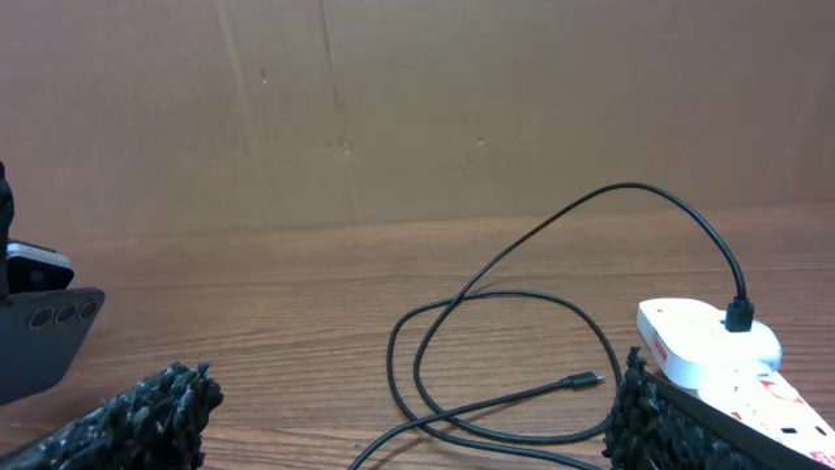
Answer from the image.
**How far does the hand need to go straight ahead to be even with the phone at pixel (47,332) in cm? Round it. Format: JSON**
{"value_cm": 14}

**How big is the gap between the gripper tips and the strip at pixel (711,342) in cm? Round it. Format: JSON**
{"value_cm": 27}

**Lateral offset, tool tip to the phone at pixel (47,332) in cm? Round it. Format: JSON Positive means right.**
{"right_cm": -23}

